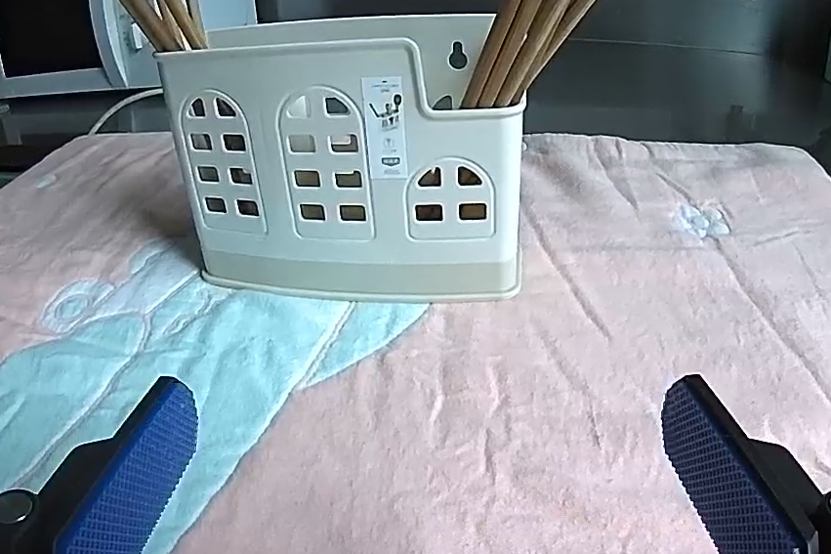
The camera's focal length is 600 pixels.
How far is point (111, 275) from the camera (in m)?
0.365
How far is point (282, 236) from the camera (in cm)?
32.8
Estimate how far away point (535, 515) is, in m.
0.204
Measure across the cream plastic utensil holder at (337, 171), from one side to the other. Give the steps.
Real size ≈ 15.8 cm
Edges: (338, 19), (345, 298)
Size in the image = √((345 - 338)² + (298 - 19)²) = 279 px
